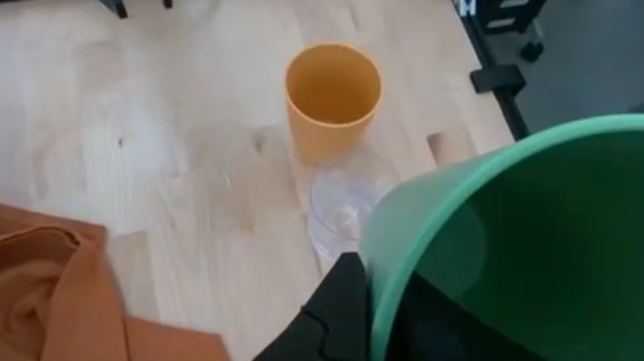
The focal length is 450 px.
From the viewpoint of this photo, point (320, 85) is 0.39 meters away.
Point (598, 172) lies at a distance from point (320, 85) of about 0.30 meters.
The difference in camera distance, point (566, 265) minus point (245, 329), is -0.23 meters.
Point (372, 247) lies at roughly 0.11 meters from the camera.
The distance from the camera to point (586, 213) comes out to 0.13 meters.
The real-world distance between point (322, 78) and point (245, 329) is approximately 0.22 meters.
